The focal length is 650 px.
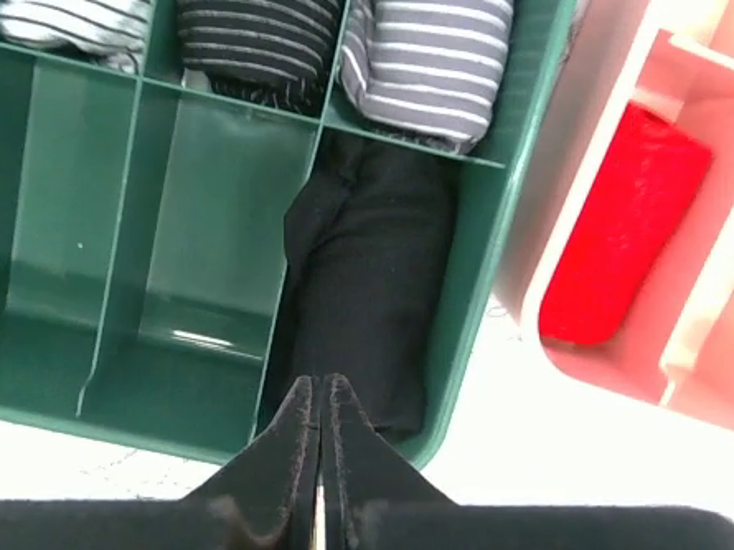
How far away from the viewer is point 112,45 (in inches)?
8.41

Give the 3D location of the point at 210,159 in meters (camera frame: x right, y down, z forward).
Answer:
(-0.066, -0.049, 0.272)

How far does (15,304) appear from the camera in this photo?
27.3cm

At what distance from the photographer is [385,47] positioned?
22.6 cm

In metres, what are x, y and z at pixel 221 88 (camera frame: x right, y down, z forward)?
(-0.051, -0.065, 0.228)

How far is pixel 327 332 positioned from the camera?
224mm

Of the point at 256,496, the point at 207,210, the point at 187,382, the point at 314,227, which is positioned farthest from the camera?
the point at 207,210

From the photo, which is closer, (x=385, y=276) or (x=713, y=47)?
(x=385, y=276)

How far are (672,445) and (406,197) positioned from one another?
0.658ft

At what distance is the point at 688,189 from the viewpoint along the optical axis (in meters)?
0.244

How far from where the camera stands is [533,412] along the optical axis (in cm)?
31.5

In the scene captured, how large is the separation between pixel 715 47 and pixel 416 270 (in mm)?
162

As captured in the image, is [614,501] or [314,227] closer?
[314,227]

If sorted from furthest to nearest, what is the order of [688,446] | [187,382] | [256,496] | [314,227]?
[688,446] → [187,382] → [314,227] → [256,496]

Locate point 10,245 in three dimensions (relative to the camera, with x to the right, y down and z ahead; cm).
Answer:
(-15.3, -1.3, 26.9)

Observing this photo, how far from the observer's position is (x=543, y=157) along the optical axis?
262mm

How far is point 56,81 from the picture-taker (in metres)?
0.261

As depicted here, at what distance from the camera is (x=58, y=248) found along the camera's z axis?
0.274 m

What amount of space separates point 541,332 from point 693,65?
108 millimetres

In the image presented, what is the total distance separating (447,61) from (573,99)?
0.195 feet

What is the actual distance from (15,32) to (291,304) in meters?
0.126

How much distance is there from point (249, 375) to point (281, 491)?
0.198m

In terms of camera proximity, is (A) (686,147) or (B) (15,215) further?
(B) (15,215)
